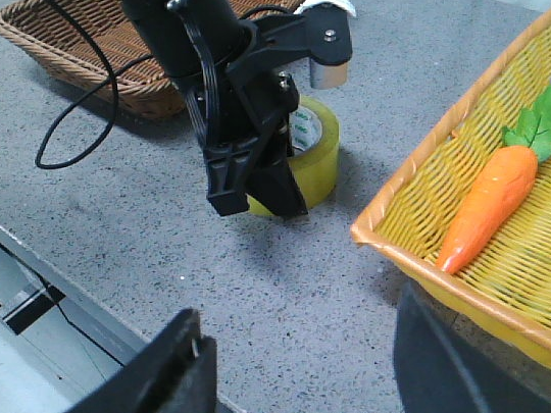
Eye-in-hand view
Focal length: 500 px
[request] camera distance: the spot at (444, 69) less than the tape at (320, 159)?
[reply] no
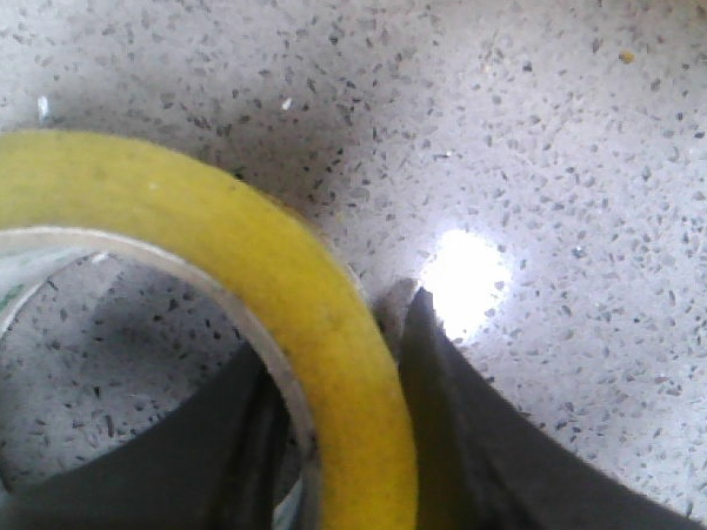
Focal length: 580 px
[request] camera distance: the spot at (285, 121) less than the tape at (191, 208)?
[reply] no
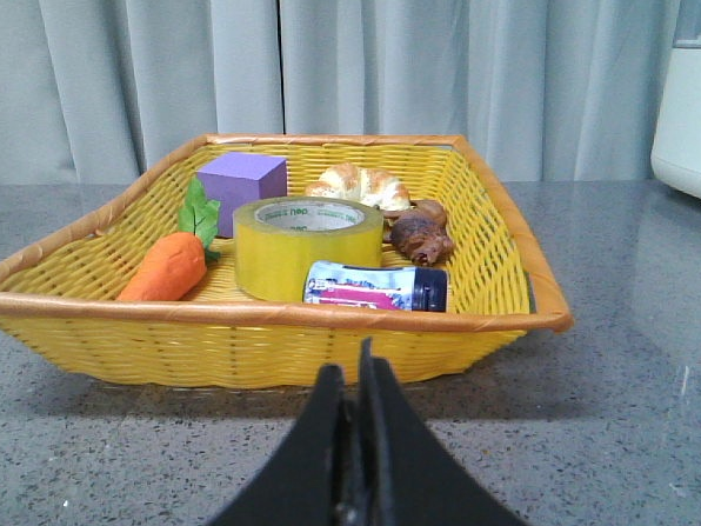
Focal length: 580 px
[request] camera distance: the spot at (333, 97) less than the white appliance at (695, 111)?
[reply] no
